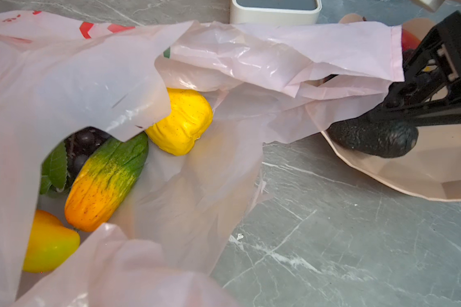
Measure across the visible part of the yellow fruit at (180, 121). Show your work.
Physical size ≈ 6.6 cm
Endpoints: (165, 150), (197, 92)
Apparent size = √((197 − 165)² + (150 − 92)²) = 66 px
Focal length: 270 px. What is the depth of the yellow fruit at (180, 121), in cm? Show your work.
Depth = focal length × physical size ÷ apparent size = 270 × 6.6 ÷ 66 = 27.0 cm
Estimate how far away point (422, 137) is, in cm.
34.3
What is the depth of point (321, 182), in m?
0.32
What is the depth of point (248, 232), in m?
0.29
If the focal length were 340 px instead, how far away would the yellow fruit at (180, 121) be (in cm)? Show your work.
Depth = focal length × physical size ÷ apparent size = 340 × 6.6 ÷ 66 = 34.0 cm
